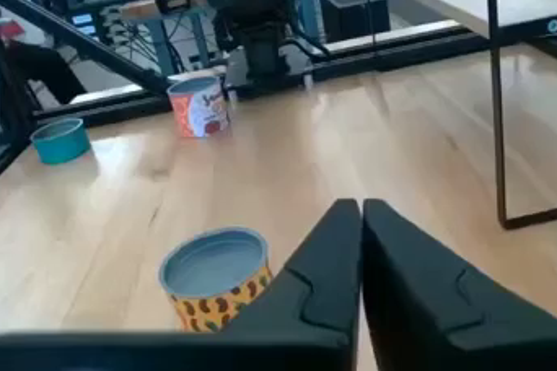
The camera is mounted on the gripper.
How broad is the blue can @ (59,137) in meters?
Answer:
0.061
What's the distance from my viewpoint to the blue can @ (59,137) in meters?
Answer:
0.638
